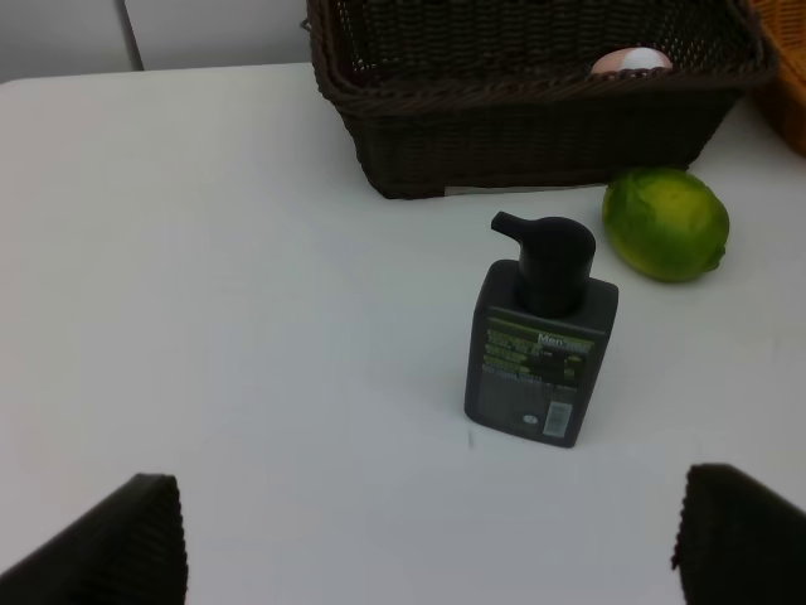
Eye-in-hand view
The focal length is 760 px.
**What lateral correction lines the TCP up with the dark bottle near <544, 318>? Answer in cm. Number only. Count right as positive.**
5.9

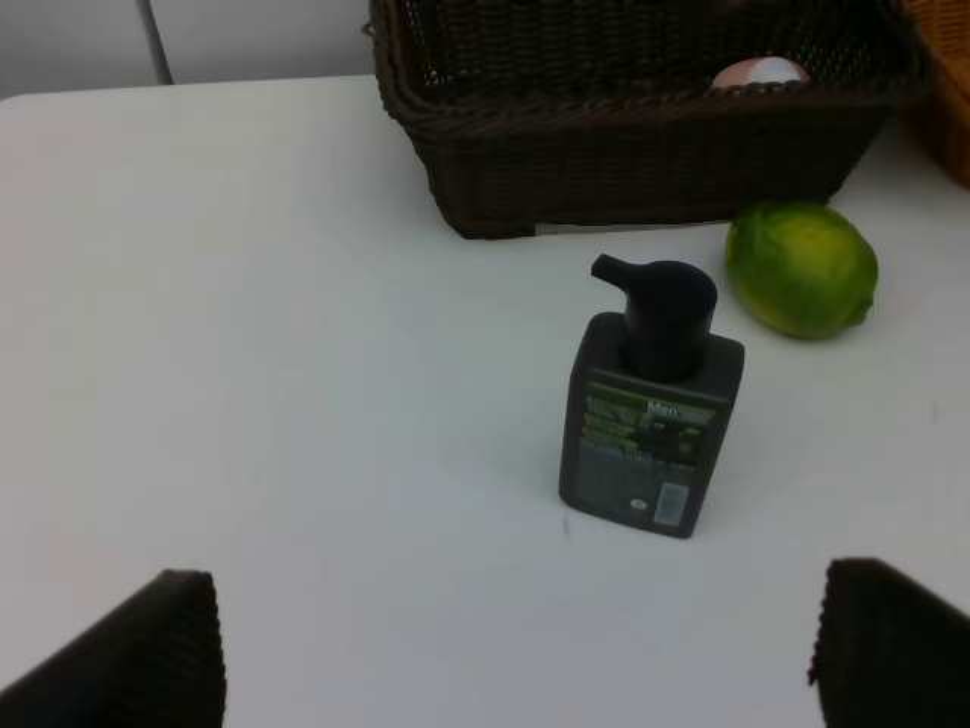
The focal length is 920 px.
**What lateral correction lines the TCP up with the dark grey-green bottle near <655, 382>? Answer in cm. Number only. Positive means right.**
5.9

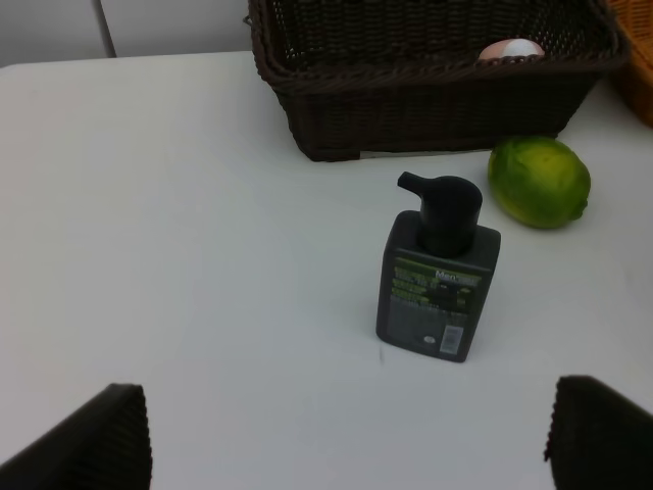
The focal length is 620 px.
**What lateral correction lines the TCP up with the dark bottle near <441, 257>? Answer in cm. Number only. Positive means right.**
5.9

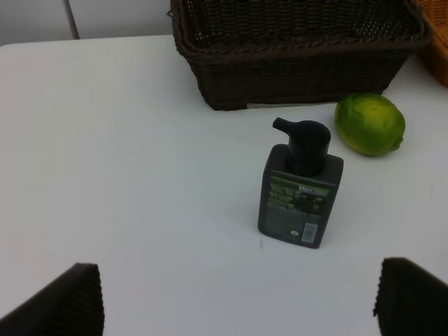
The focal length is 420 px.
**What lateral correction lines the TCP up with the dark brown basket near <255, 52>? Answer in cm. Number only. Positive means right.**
2.9

